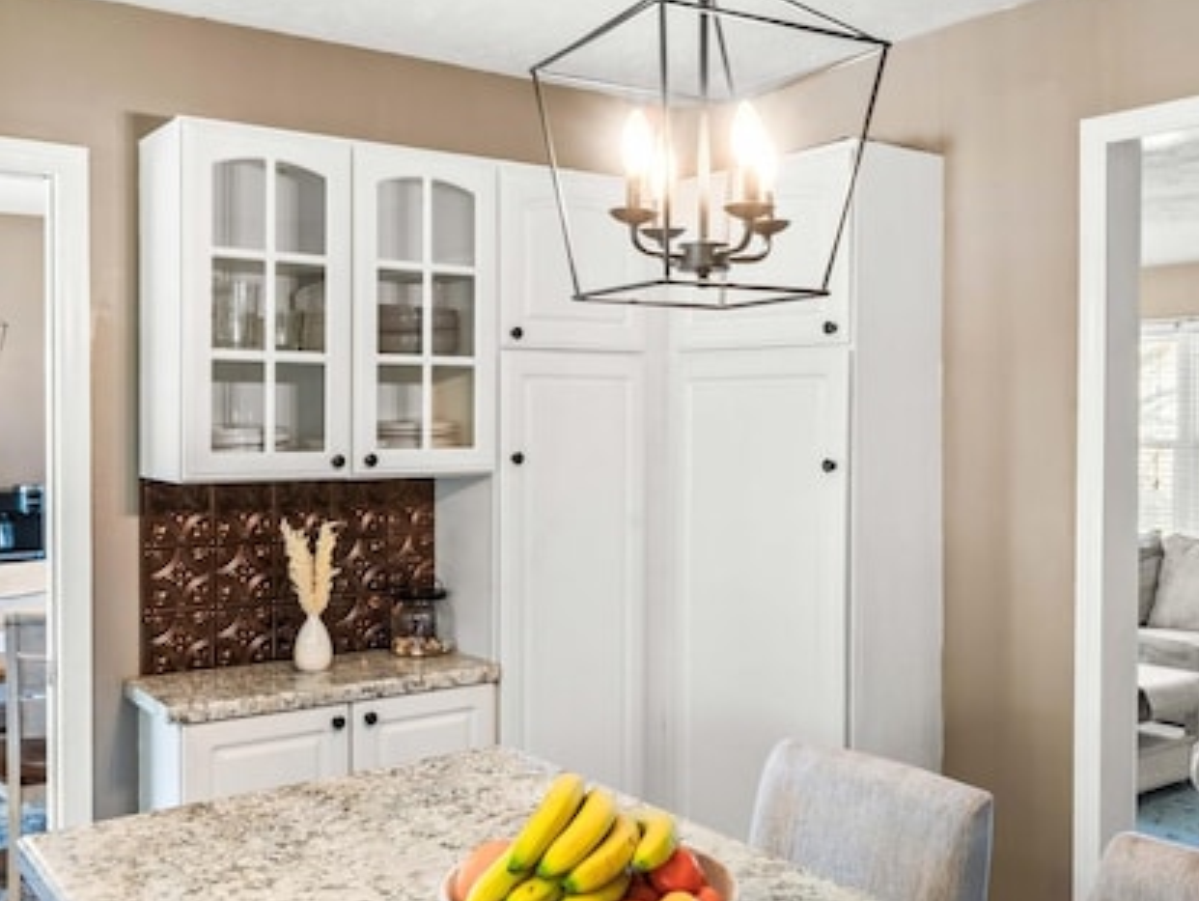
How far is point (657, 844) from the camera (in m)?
1.490
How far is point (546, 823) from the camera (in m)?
1.454
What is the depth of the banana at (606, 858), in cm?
142.8
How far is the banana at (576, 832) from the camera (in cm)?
142.4
